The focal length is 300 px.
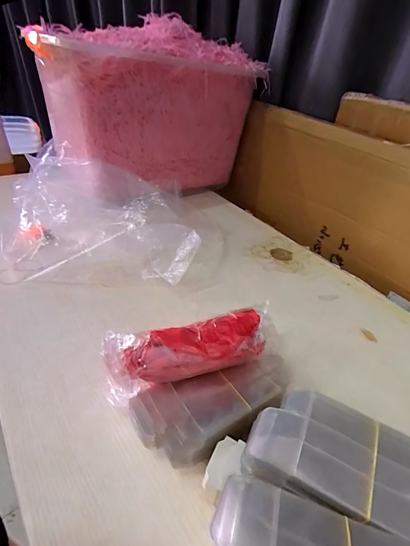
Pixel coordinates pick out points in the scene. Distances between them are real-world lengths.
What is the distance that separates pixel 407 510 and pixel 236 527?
0.151m

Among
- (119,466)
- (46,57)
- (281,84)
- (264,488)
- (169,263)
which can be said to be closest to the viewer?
(264,488)

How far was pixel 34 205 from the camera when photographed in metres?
0.667

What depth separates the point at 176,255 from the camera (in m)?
0.562

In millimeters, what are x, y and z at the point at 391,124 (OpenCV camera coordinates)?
(404, -321, 645)

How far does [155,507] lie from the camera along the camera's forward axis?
31.7 centimetres

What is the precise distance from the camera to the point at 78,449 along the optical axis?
35.3 centimetres

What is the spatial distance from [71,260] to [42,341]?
0.181m

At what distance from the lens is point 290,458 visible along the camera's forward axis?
0.282 metres

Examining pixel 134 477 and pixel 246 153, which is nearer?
pixel 134 477

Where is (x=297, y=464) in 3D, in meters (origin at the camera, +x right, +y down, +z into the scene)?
(0.086, 0.179, 0.278)

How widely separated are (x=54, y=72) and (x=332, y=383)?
2.789ft

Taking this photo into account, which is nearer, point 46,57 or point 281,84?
point 46,57

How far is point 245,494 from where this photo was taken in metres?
0.265

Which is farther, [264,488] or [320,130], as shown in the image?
[320,130]

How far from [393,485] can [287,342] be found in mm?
254

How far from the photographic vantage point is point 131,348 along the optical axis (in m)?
0.341

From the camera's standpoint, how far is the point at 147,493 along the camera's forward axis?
0.327 metres

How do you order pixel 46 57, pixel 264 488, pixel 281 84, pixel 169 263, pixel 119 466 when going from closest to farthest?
1. pixel 264 488
2. pixel 119 466
3. pixel 169 263
4. pixel 46 57
5. pixel 281 84

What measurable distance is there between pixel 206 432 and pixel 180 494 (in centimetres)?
7.8

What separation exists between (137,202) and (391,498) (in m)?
0.687

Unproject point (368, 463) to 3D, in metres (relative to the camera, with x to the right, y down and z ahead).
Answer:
(0.153, 0.178, 0.279)

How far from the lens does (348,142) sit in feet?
2.380
